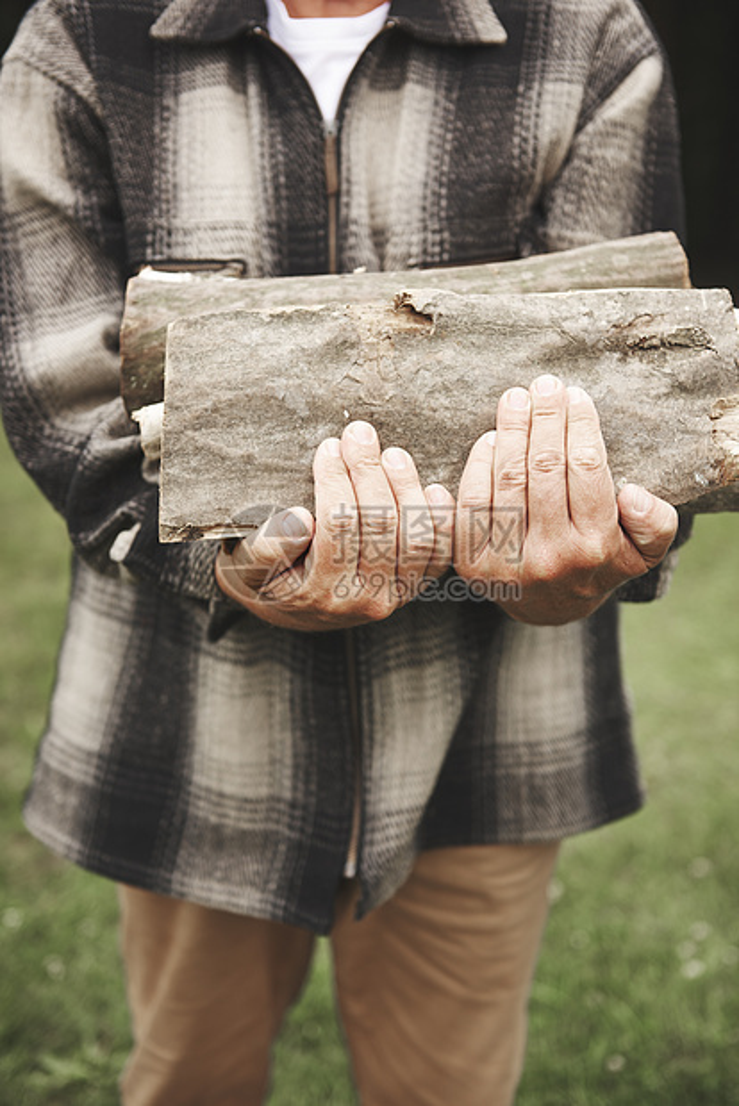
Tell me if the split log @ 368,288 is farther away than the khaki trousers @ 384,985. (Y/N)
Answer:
N
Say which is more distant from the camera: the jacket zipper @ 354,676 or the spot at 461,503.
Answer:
jacket zipper @ 354,676
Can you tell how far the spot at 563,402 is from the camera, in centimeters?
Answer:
87.4
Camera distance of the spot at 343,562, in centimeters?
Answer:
89.0
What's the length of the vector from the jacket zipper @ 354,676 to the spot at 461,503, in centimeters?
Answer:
21.0
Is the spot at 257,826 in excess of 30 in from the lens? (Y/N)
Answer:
Y
